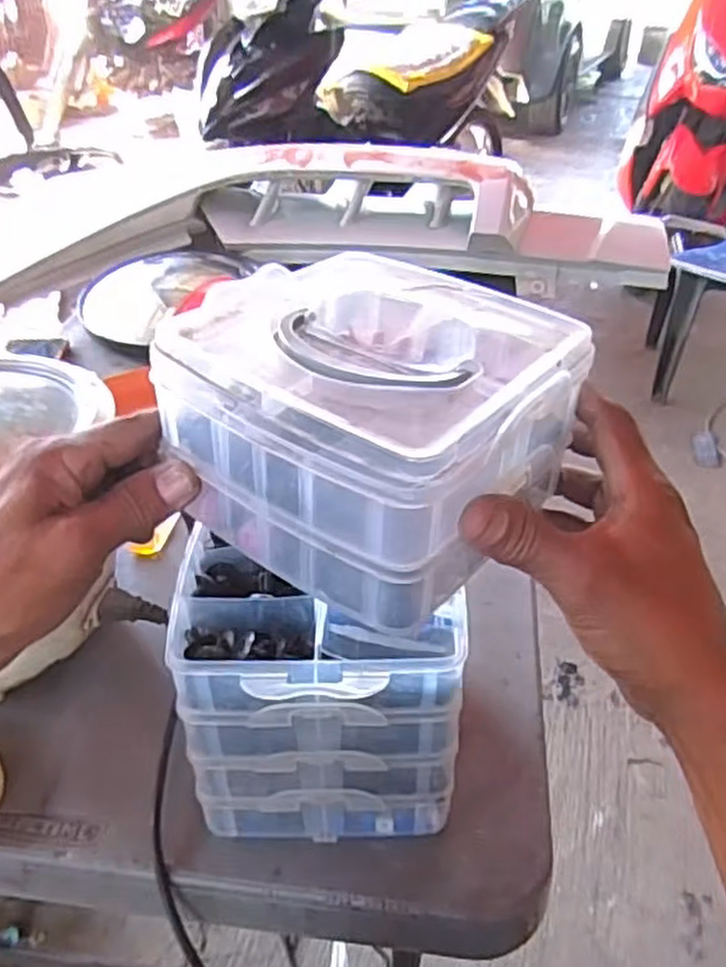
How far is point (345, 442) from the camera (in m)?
0.315
